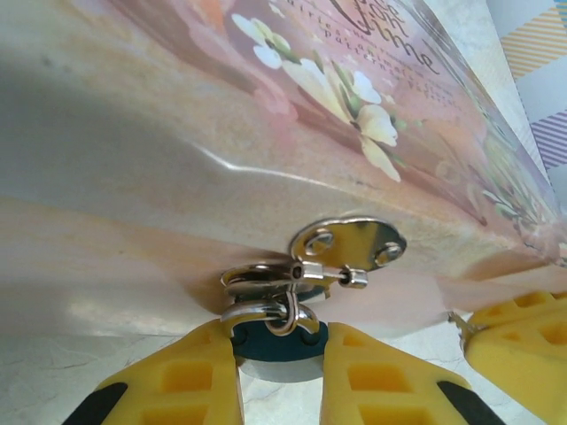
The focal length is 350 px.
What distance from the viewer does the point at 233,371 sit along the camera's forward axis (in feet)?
0.227

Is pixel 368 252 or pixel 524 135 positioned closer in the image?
pixel 368 252

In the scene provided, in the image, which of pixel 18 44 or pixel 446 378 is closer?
pixel 18 44

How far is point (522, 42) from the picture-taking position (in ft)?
2.074

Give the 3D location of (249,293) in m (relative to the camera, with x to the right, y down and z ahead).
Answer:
(-0.006, 0.018, 0.077)

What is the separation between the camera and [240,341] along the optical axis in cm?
8.1

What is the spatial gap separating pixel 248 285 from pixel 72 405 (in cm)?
10.0

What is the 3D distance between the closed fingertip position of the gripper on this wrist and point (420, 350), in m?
0.195

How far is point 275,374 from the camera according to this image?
0.272 feet

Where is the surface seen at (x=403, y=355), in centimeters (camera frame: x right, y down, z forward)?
(2.6, 3.0, 7.2)

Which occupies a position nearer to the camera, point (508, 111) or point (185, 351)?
point (185, 351)

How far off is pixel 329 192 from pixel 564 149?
733 mm

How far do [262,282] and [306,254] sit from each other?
0.014 m

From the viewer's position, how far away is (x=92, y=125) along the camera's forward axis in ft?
0.131

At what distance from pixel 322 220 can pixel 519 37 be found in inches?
31.28

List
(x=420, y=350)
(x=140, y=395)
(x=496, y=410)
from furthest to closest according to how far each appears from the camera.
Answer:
(x=496, y=410) → (x=420, y=350) → (x=140, y=395)

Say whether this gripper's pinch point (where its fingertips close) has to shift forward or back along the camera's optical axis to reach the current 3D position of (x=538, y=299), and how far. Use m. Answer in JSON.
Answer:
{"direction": "forward", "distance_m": 0.044}

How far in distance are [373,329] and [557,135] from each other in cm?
66.6

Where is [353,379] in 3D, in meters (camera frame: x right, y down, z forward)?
(0.015, 0.033, 0.069)

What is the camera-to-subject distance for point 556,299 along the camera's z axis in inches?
5.27

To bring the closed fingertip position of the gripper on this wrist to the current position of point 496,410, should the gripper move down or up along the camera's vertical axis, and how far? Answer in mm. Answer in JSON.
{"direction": "down", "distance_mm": 128}

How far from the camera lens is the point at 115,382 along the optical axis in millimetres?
63

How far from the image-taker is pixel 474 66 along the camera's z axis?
0.482m

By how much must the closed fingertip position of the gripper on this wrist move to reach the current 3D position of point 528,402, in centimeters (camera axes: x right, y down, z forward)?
(9.1, 3.4, 3.4)

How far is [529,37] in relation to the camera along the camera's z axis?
2.045ft

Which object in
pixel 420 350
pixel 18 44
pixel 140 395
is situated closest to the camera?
pixel 18 44

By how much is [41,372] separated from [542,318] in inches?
7.25
